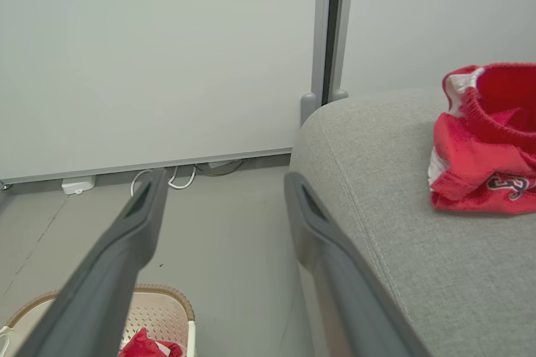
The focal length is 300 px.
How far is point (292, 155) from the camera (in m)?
0.54
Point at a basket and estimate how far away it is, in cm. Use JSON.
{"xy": [164, 311], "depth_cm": 47.2}
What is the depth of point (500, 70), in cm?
24.2
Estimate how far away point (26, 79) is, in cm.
71.7
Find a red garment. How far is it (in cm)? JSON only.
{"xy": [515, 142], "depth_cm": 23.2}
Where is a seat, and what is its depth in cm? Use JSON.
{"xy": [448, 275], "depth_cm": 21.6}
